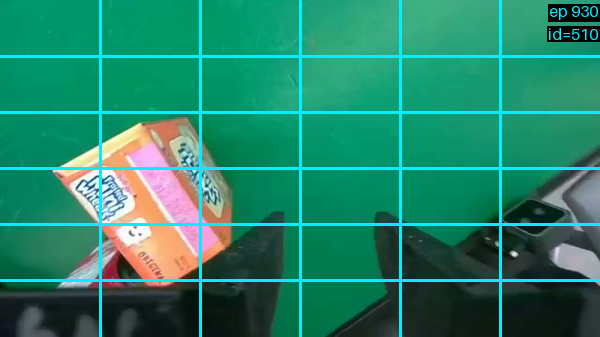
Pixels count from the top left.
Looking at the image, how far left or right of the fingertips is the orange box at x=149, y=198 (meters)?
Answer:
Left 0.076m
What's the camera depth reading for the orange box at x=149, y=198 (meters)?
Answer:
0.130m
